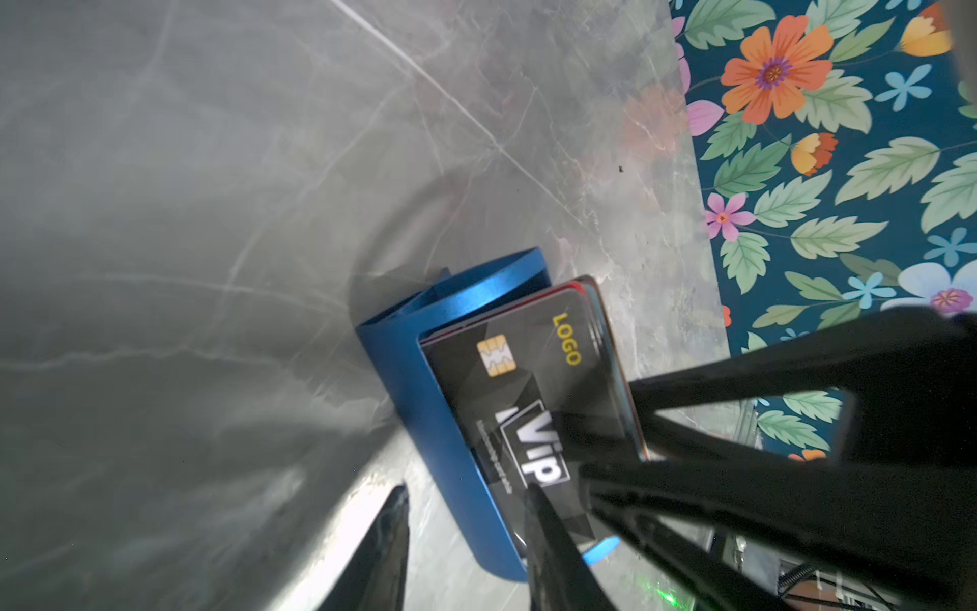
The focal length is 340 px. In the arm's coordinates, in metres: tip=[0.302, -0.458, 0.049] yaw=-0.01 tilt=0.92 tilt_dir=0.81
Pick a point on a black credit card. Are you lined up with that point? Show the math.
Black credit card: at (524, 365)
Where the gripper would land, going straight down: (444, 484)
Gap right in the picture ≈ 0.004 m
Gap up in the picture ≈ 0.034 m
Picture right, in the arm's axes = (cos(yaw), sin(yaw)) = (cos(-0.01), sin(-0.01)) = (1.000, -0.010)
Picture up, in the arm's axes = (-sin(yaw), cos(yaw)) = (0.010, 1.000)
Move = gap right × picture right + gap up × picture up = 0.004 × (1.000, -0.010) + 0.034 × (0.010, 1.000) = (0.004, 0.034) m
Goal = tip + move = (0.302, -0.458) + (0.004, 0.034) = (0.306, -0.424) m
Distance to move = √(0.004² + 0.034²) = 0.034 m
Lined up (within 0.02 m)? 0.034 ≥ 0.02, so no
